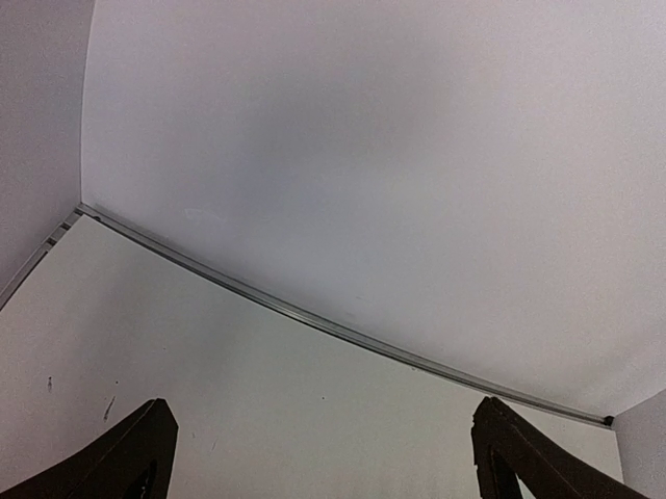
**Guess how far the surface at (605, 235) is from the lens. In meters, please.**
0.303m

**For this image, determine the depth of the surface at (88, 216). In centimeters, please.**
38.9cm

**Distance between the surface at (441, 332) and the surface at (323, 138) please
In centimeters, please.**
29.8cm

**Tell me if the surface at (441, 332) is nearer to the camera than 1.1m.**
yes

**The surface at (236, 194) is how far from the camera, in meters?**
0.352m

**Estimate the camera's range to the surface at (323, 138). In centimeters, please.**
29.9cm

